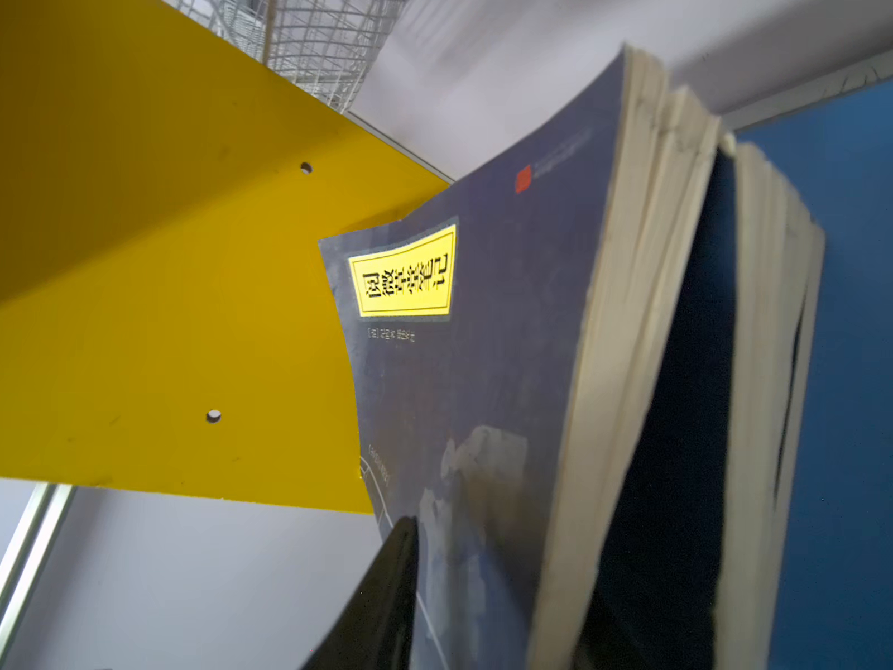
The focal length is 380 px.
<question>Measured only along the gripper's pointing direction, how far away from the fingertips is the yellow title label at <403, 277> (centimeters)? Digits only.</question>
<answer>9.3</answer>
<question>Is the book at <578, 315> less than 2.9 cm from the gripper's fingertips?</question>
<answer>nope</answer>
<question>Do you need to move left to be aligned with the yellow title label at <403, 277>?</question>
<answer>yep</answer>
<question>In the end effector frame, what up/down move lines me up with the yellow title label at <403, 277> (centimeters)?</question>
<answer>3.0 up</answer>
